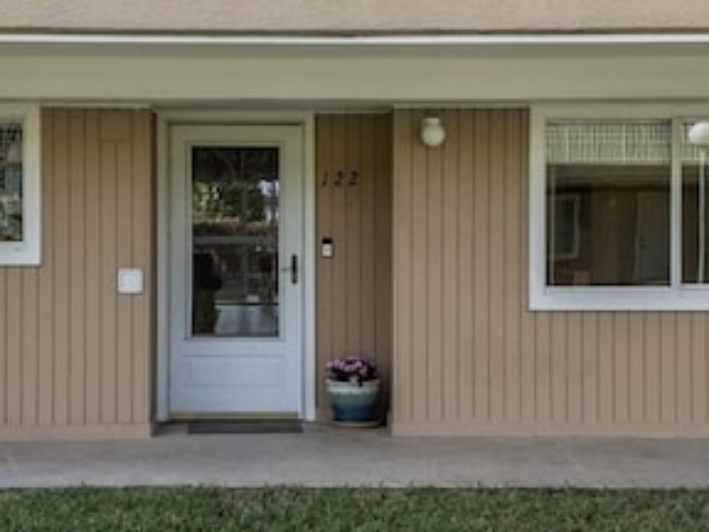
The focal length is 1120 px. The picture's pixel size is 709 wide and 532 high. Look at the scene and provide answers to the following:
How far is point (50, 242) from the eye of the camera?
8545 millimetres

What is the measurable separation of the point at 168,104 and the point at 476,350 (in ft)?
9.87

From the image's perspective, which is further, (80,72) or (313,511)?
(80,72)

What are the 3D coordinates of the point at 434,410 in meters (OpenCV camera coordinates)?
(0.61, 1.11, 8.59)

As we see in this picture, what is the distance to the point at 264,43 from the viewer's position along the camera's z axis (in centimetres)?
708

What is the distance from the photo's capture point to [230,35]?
22.8ft

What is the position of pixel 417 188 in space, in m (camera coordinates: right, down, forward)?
(0.48, -0.59, 8.58)

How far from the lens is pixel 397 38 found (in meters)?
6.97

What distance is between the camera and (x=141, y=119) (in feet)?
28.1

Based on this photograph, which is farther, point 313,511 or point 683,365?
point 683,365

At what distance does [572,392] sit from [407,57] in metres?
2.85

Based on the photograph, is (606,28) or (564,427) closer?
(606,28)

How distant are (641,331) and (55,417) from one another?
4548mm

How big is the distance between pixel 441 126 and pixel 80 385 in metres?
3.40

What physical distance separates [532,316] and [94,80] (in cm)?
371

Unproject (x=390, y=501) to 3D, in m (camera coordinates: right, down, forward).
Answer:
(0.21, 1.36, 6.46)

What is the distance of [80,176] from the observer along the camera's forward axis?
8558mm

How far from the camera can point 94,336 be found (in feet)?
28.1

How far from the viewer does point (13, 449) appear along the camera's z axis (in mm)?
8170

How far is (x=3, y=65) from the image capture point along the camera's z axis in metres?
8.06

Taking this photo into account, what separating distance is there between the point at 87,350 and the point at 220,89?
2251mm
